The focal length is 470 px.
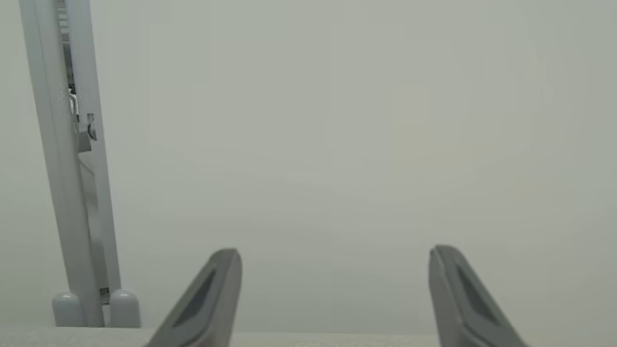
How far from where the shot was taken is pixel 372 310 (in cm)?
71.1

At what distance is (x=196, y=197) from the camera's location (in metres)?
0.664

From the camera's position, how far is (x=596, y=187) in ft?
2.115

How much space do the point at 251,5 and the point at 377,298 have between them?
0.446 meters

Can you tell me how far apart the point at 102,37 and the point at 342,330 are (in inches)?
20.87

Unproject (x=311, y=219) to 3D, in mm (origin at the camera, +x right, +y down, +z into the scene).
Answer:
(5, 66, 669)

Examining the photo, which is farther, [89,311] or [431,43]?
[89,311]

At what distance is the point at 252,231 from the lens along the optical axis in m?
0.677

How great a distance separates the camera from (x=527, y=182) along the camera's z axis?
0.645 m

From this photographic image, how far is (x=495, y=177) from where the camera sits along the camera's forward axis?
64.5 centimetres

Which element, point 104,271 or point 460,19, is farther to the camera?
point 104,271

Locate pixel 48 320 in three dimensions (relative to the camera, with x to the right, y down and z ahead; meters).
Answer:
(-0.398, 0.226, 0.712)

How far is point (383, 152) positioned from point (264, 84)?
7.13 inches

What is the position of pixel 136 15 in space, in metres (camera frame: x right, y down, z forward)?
(-0.209, -0.191, 0.599)

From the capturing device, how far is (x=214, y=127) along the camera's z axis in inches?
25.02

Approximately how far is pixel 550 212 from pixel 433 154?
19.8 cm

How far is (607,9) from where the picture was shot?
579mm

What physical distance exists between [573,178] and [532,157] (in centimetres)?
7.0

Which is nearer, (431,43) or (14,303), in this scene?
(431,43)

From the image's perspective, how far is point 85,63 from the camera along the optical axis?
2.021ft

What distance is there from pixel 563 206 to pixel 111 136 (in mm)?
636
